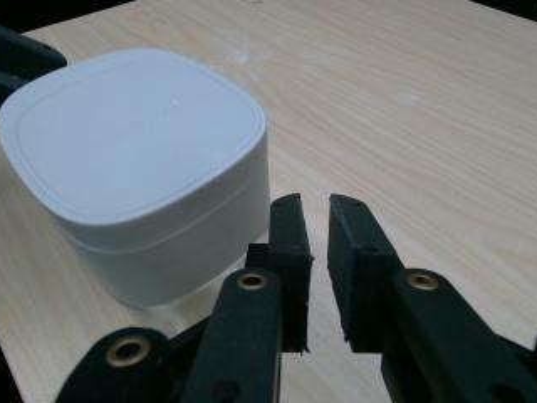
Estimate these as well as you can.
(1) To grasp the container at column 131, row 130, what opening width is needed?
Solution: 7.2 centimetres.
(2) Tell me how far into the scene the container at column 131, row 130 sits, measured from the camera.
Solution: 11.6 centimetres.
